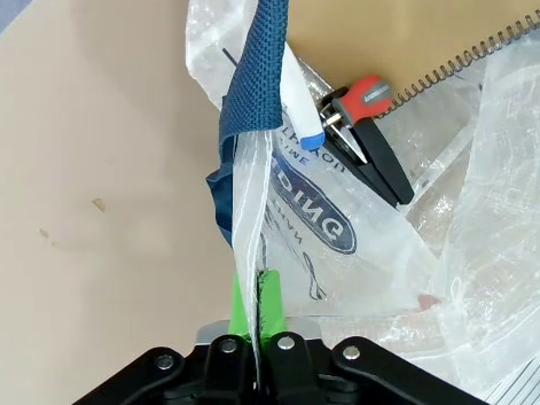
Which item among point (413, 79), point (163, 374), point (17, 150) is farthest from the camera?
point (17, 150)

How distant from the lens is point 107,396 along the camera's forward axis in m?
0.09

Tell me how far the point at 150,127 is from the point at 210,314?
0.17 metres

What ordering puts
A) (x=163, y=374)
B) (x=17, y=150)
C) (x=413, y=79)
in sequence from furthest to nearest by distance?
(x=17, y=150) > (x=413, y=79) > (x=163, y=374)

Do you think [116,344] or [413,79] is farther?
[116,344]

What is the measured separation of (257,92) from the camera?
11.0 centimetres

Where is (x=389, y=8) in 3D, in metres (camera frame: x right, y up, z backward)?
(0.057, 0.094, -0.179)

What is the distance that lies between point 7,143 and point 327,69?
0.29 metres

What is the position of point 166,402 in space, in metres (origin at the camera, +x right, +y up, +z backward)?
(-0.027, -0.052, -0.097)

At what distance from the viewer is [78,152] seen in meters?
0.33

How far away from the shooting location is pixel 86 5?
0.33 m

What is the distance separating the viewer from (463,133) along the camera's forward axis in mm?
381

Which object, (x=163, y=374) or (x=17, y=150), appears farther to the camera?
(x=17, y=150)

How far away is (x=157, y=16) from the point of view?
1.115ft

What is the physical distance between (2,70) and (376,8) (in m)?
0.33

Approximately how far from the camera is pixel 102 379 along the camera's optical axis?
0.34 metres

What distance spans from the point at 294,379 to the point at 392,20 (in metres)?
0.17

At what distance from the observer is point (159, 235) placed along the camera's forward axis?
1.143ft

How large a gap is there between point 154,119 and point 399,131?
224 mm

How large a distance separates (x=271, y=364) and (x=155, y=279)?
269 millimetres

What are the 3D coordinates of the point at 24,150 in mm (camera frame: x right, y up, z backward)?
(-221, 46, -326)

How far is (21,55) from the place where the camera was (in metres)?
0.32
